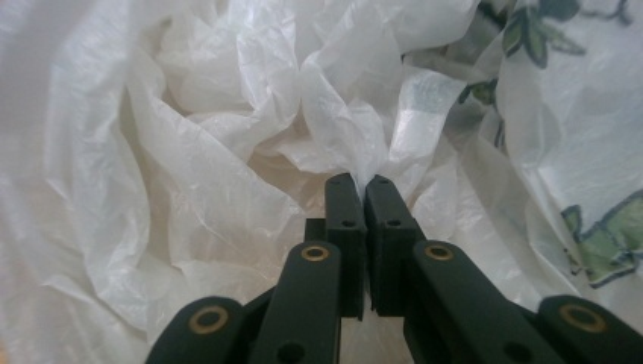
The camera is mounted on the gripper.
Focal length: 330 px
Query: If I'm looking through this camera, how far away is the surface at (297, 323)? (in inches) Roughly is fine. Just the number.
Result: 2
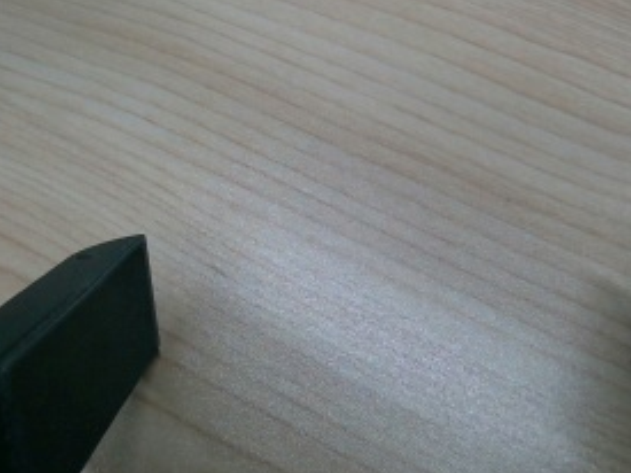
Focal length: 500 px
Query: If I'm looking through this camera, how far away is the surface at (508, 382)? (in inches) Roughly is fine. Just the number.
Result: 4
